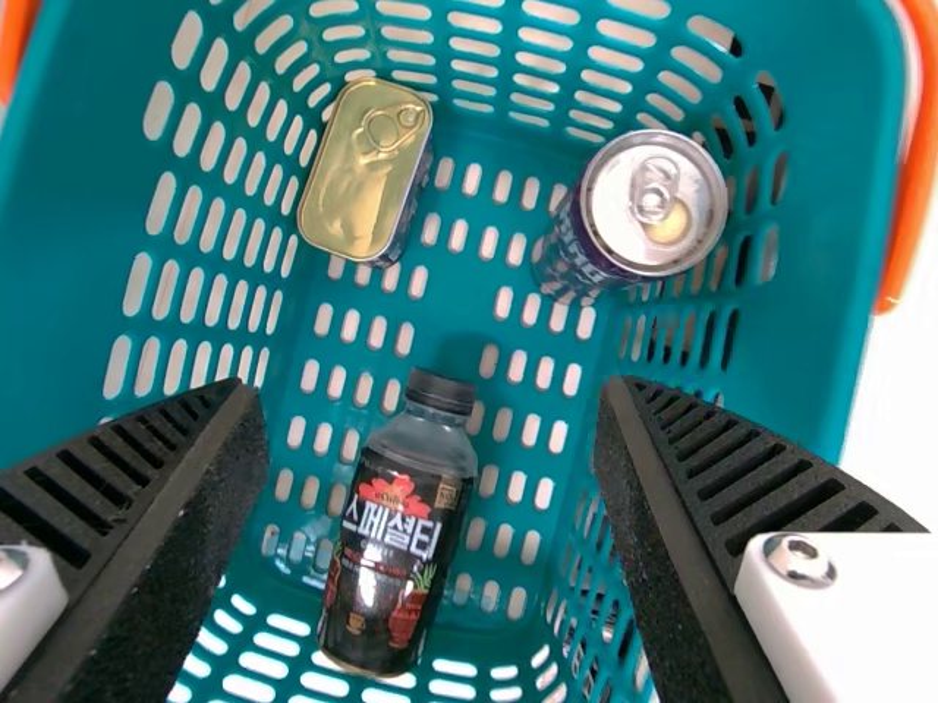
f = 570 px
What is the depth value of the drink can located at (651, 204) in cm? Number only.
21.4
In this image, is the dark-capped bottle located at (393, 551) narrower than 4 cm? Reply YES or NO.
NO
How long is the dark-capped bottle located at (393, 551) please in cm? Number only.
16.2
Find the distance between the dark-capped bottle located at (393, 551) and the flat tin located at (364, 170). Answer in cm. Number only.
20.7
distance camera the dark-capped bottle located at (393, 551)
Answer in cm. Number only.
29.6
